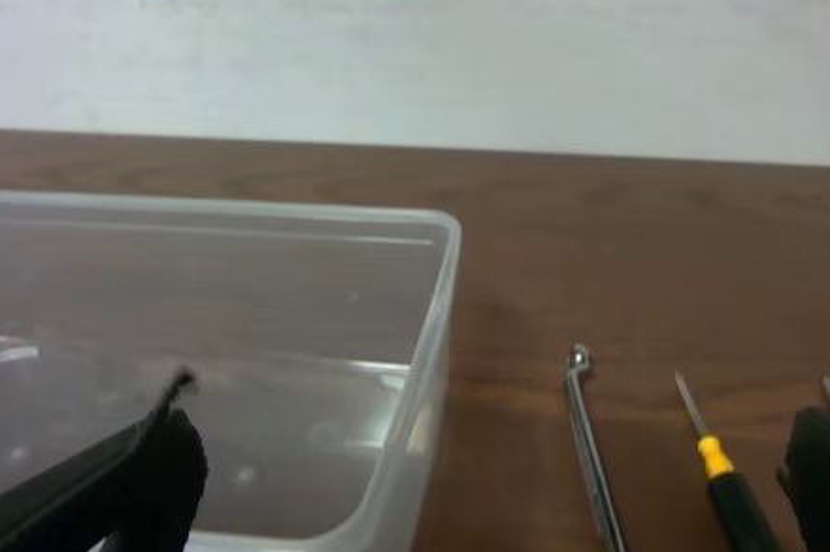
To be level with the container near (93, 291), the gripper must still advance 23.9 cm.
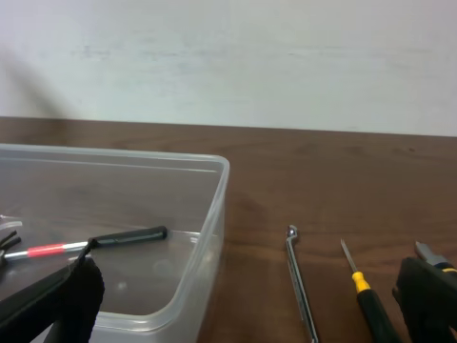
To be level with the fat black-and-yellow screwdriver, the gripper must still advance 11.1 cm.
